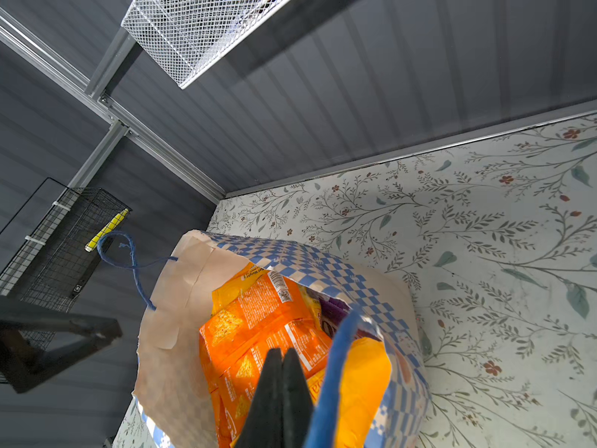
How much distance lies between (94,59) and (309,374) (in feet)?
2.53

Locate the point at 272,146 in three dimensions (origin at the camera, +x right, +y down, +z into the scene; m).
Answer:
(-0.073, -0.195, 0.665)

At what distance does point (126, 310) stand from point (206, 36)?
0.70m

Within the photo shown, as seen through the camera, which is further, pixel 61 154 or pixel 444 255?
pixel 61 154

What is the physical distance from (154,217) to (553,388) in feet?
2.90

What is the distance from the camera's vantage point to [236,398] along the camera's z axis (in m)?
0.24

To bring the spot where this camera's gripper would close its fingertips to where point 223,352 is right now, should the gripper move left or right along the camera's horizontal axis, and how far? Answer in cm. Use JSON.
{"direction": "left", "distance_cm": 7.5}

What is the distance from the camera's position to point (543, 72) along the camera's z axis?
15.11 inches

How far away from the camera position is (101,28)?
0.49 meters

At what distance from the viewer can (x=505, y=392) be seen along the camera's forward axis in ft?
0.96

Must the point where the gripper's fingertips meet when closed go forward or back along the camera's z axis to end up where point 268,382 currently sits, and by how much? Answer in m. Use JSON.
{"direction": "back", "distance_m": 0.020}

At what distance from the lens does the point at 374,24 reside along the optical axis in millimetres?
375

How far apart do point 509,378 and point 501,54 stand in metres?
0.40

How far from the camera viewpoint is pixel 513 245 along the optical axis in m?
0.35

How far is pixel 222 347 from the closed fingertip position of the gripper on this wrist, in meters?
0.21

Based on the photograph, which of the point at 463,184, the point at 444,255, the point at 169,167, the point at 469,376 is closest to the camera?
the point at 469,376

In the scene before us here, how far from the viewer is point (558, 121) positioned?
0.40 metres

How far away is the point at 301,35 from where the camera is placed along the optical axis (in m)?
0.41

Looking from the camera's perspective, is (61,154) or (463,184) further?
(61,154)

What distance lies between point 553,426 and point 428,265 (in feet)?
0.62

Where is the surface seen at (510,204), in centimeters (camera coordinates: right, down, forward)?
(29.7, -2.6, 37.5)

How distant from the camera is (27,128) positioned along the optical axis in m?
0.55

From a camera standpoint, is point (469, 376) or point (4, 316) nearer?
point (4, 316)

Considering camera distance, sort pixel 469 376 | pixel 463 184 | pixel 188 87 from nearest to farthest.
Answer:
1. pixel 469 376
2. pixel 463 184
3. pixel 188 87

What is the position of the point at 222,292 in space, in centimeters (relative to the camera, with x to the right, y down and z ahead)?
(-10.9, 9.0, 35.4)

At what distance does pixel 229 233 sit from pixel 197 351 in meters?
0.49

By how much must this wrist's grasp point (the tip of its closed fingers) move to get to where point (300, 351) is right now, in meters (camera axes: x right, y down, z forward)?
(0.008, 0.068, 0.154)
